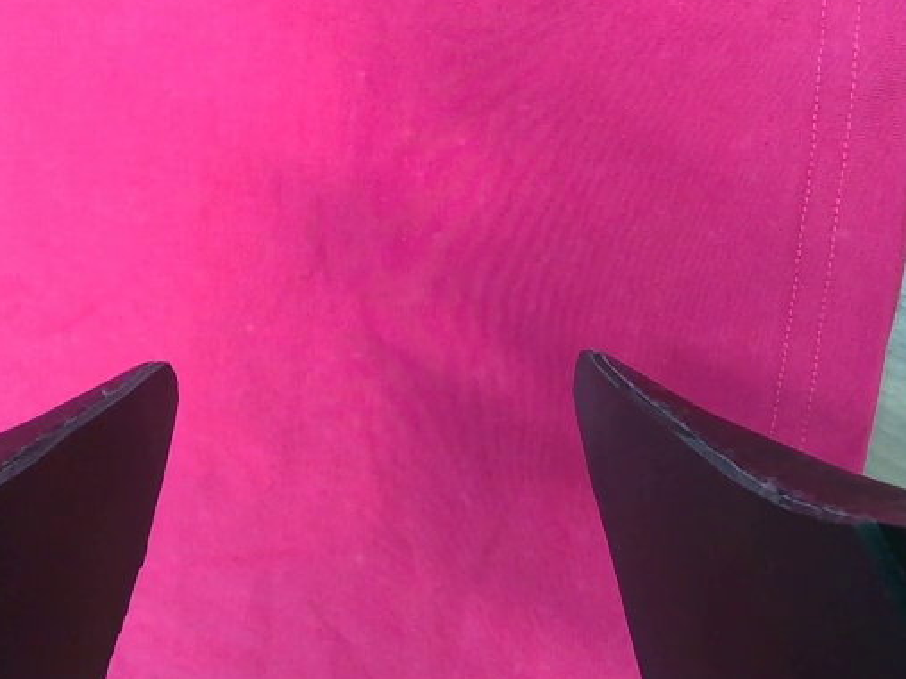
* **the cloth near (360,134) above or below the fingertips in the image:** above
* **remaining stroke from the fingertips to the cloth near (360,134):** 9 cm
